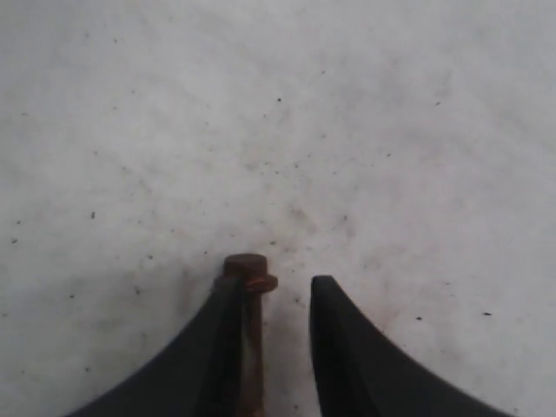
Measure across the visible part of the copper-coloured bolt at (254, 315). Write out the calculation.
Real span ≈ 4.7 cm
Opposite edges: (248, 254), (263, 397)
Apparent span = √((263 - 248)² + (397 - 254)²) = 144 px
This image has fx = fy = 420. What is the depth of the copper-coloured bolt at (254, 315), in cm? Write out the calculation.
Depth = focal length · real span / apparent span = 420 · 4.7 / 144 = 13.7 cm
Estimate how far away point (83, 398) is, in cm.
12.9
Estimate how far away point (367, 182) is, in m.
0.16
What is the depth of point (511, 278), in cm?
17.5
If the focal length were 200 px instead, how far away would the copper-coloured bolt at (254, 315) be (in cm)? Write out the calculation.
Depth = focal length · real span / apparent span = 200 · 4.7 / 144 = 6.5 cm
